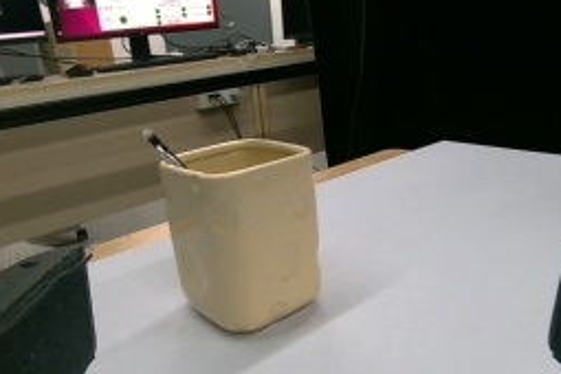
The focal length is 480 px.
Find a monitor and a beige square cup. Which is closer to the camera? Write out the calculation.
Monitor: pixel (108, 3), depth ≈ 166.6 cm
Beige square cup: pixel (240, 199), depth ≈ 27.5 cm
Compare the depths: 27.5 < 166.6
Closer to the camera: beige square cup
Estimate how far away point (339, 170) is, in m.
0.73
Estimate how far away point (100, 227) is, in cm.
221.6
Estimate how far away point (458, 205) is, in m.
0.49
